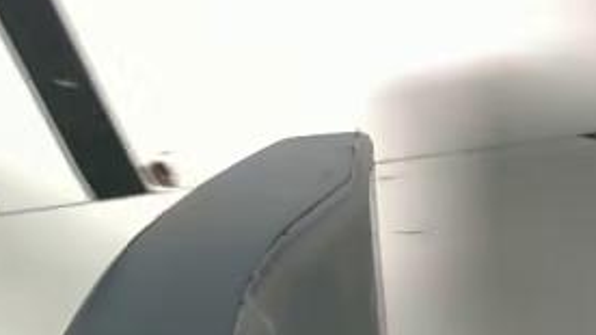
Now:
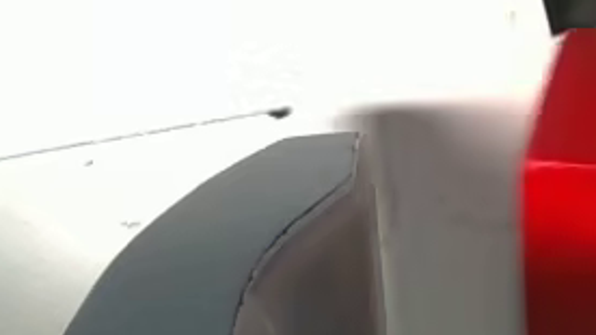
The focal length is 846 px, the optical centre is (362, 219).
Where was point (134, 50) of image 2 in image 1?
[470, 80]
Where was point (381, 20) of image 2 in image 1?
out of view
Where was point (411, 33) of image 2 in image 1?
out of view
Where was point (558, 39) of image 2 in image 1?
out of view
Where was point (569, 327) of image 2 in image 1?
out of view
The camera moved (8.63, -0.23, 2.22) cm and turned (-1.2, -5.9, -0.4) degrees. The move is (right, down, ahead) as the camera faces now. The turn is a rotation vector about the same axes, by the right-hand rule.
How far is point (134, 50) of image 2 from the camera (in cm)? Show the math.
Same point in image 1: (470, 80)
Lens distortion: small
With the camera's turn undone = (470, 80) rotated by (1.2, 5.9, 0.4) degrees = (562, 60)
Shift in x = 562 - 134 = 428 px
Pixels from centre = 562 - 362 = 200 px
Depth = (focal length * move right - pixels from centre * move ahead) / shift = (846 * 8.63 - 200 * 2.22) / 428 = (7300.98 - 444) / 428 = 6856.98 / 428 = 16.0 cm
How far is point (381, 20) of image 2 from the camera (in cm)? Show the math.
Same point in image 1: out of view, so can't triangulate
Depth by eye ~ 13.9 cm
